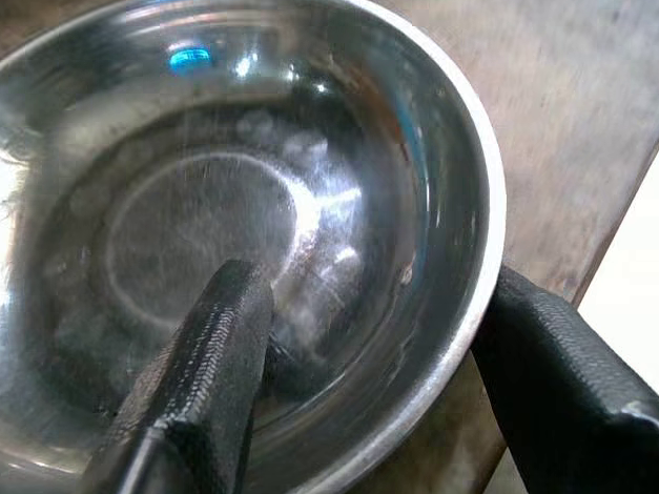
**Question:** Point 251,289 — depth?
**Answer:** Roughly 0.082 metres

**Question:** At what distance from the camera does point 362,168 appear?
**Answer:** Roughly 0.135 metres

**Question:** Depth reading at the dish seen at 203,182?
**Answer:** Roughly 0.148 metres

